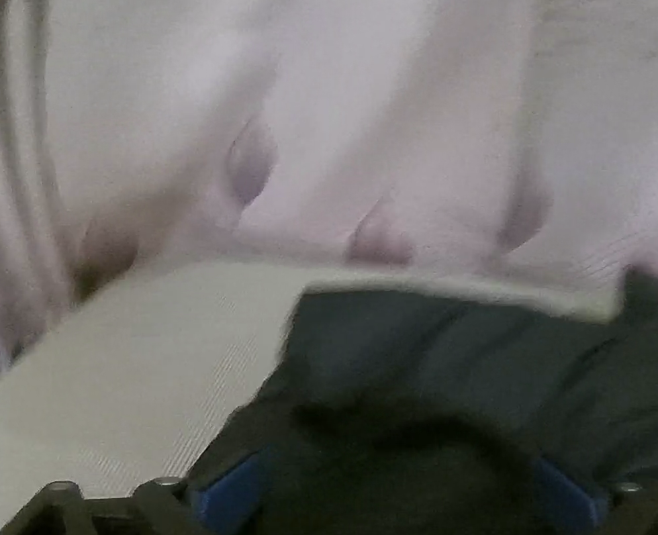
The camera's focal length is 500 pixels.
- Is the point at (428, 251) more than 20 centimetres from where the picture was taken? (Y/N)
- Y.
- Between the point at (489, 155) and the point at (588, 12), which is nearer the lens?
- The point at (588, 12), by the look of it.
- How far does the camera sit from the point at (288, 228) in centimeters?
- Roughly 45.9 centimetres.
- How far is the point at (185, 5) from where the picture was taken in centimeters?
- Roughly 37.2 centimetres.
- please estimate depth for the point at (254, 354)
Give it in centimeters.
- Looks like 32.0 centimetres.
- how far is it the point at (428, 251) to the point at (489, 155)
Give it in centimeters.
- Around 10.1 centimetres.
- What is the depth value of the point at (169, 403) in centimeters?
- The point at (169, 403) sits about 28.1 centimetres away.
